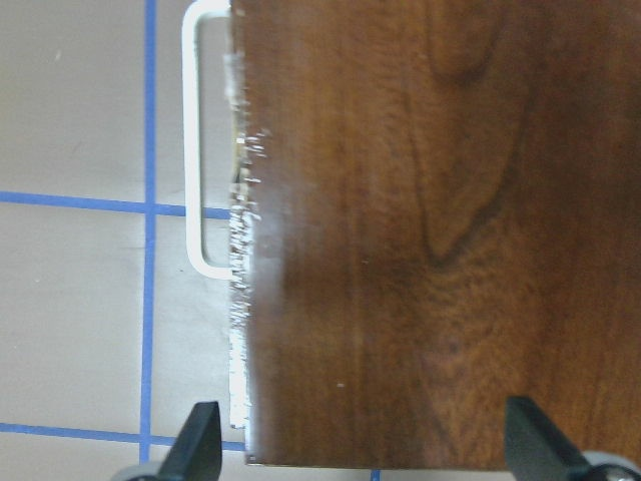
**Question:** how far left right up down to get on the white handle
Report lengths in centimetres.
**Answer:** left: 13.6 / up: 5.0

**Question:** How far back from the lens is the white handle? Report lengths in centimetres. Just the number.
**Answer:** 44.0

